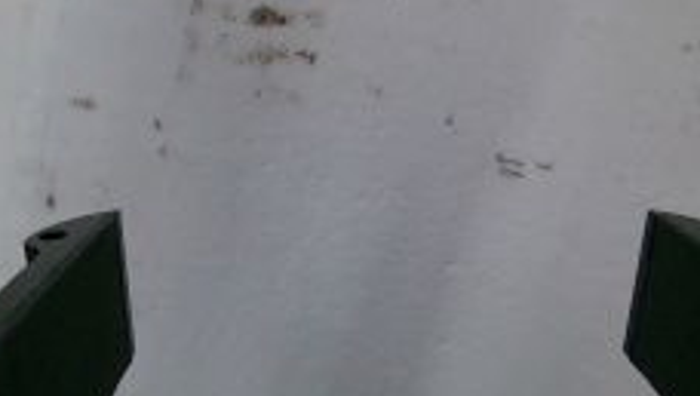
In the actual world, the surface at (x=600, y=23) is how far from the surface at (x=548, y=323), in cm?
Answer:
8.5
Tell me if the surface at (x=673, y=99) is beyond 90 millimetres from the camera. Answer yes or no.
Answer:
Yes
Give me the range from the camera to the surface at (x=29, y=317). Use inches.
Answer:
2.9
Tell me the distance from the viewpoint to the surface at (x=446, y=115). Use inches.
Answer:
7.5
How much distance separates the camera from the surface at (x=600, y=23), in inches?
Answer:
7.4
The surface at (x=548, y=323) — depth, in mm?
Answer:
195
